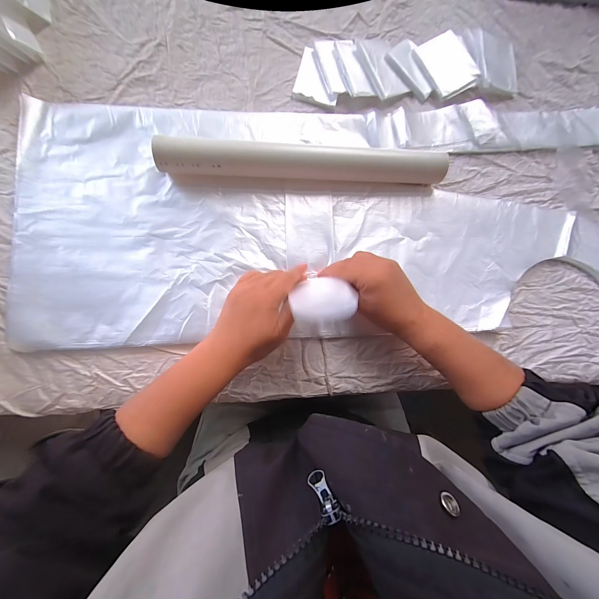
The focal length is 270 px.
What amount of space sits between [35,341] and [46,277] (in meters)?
0.073

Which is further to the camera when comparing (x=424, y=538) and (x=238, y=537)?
(x=238, y=537)

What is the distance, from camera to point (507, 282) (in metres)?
0.360

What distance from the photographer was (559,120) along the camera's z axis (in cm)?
39.9

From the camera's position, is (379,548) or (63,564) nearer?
(379,548)

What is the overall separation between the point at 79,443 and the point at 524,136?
647 millimetres

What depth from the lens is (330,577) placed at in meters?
0.168

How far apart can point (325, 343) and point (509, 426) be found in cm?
20.0

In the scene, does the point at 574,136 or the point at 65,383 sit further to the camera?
the point at 574,136

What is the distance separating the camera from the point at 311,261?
0.345 m

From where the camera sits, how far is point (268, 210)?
1.139ft

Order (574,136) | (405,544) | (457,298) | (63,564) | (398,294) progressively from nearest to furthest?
(405,544)
(63,564)
(398,294)
(457,298)
(574,136)

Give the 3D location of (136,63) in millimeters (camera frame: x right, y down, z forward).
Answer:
(-219, -316, 358)

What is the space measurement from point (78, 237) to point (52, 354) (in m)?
0.138

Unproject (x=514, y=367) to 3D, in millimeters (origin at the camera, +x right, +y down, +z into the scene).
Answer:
(221, 70, 275)

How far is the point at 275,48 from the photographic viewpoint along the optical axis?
0.385m

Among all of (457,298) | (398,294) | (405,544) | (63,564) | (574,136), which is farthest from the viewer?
(574,136)

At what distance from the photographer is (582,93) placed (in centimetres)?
42.2

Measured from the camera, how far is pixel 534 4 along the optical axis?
438 mm

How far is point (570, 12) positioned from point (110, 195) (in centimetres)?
77.3

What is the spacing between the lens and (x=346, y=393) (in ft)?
1.116

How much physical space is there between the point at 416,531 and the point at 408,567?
14 mm

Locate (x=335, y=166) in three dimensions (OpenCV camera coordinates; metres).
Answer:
(0.048, -0.176, 0.354)
